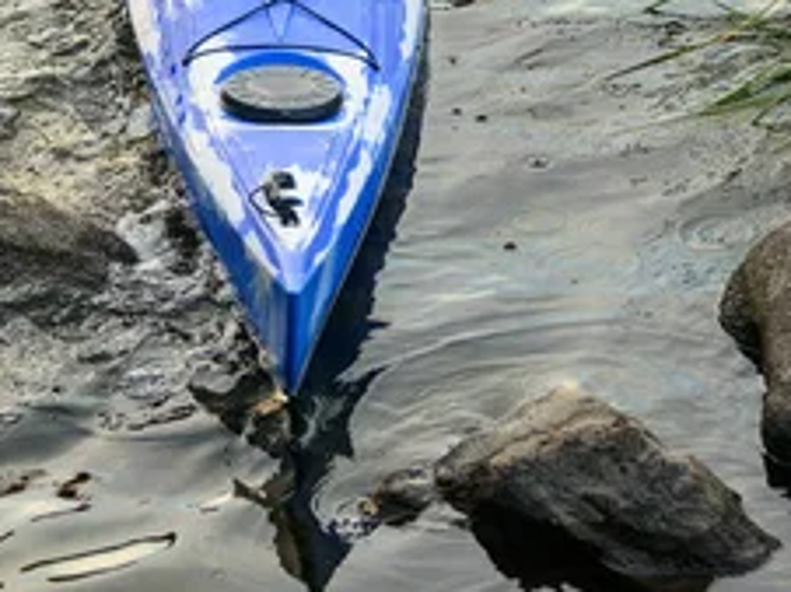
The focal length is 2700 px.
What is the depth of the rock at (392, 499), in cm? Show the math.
Edge pixels: (360, 512), (435, 484)
Real span ≈ 14.0 cm
Span in pixels = √((435 − 360)² + (512 − 484)²) = 80 px
Depth = focal length × real span / span in pixels = 2700 × 14.0 / 80 = 472.5 cm
